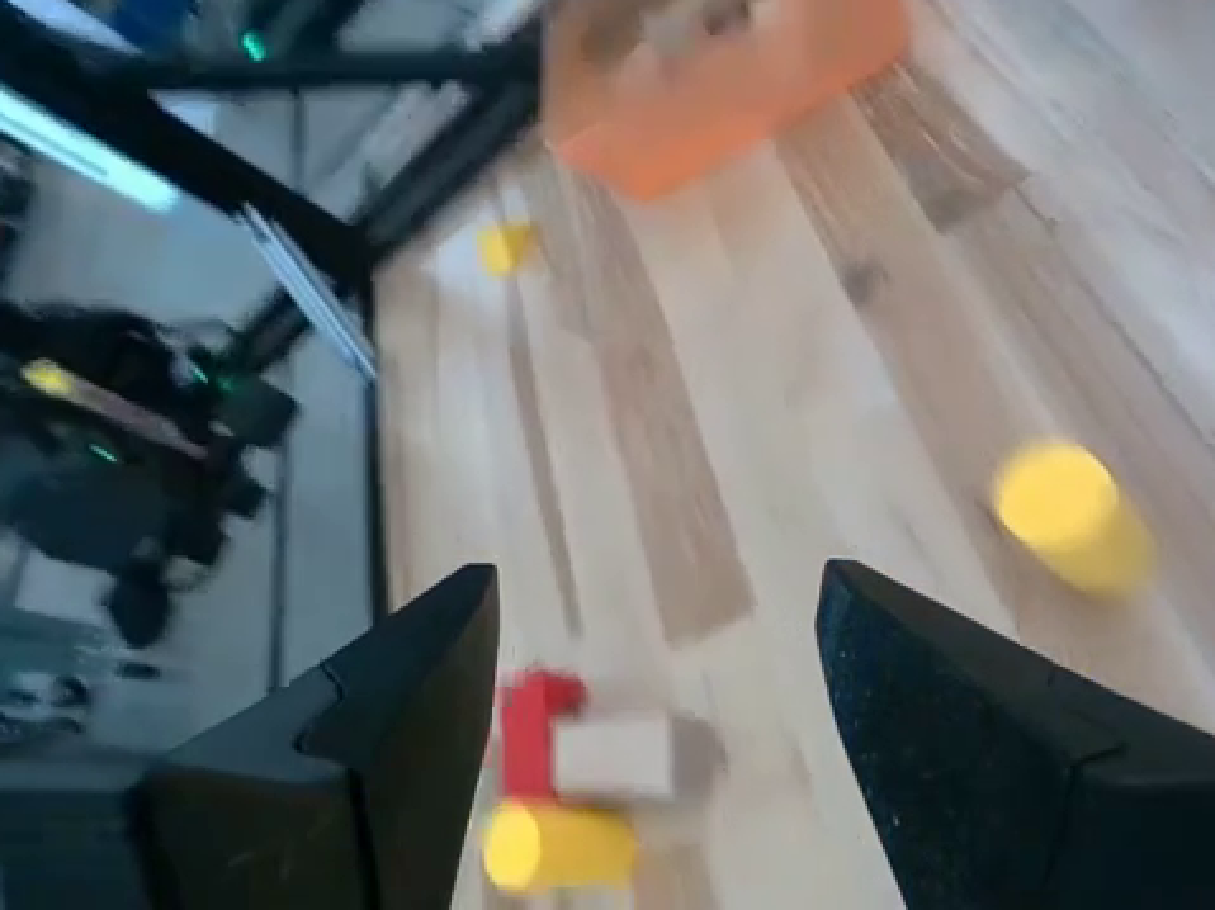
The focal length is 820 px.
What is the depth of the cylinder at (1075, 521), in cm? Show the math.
Physical size ≈ 2.8 cm
Edges: (1040, 559), (1114, 479)
Size in the image = √((1114 - 1040)² + (559 - 479)²) = 109 px
Depth = focal length × physical size / size in the image = 820 × 2.8 / 109 = 21.1 cm
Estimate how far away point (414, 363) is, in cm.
59.0
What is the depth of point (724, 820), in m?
0.319
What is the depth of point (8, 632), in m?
2.454
